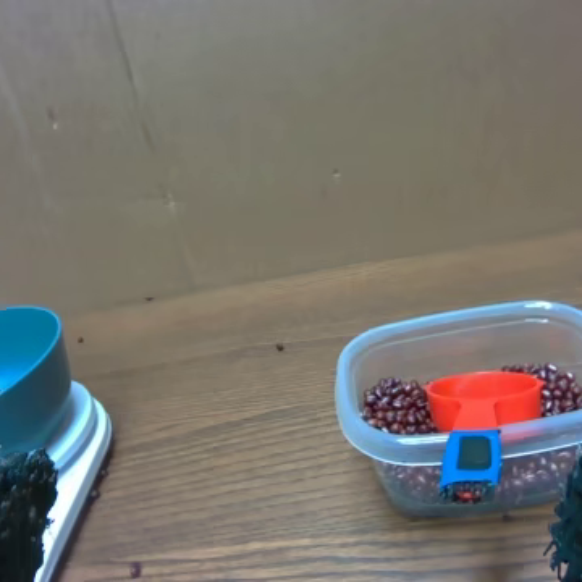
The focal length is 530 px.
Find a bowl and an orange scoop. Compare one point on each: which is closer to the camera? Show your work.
Bowl: pixel (484, 338), depth ≈ 34.9 cm
Orange scoop: pixel (480, 401), depth ≈ 27.6 cm
Comparison: 27.6 < 34.9
Answer: orange scoop
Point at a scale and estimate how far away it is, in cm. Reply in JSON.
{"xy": [78, 447], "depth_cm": 36.4}
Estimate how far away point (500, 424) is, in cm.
27.5
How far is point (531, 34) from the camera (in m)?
0.523
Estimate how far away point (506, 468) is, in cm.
26.4
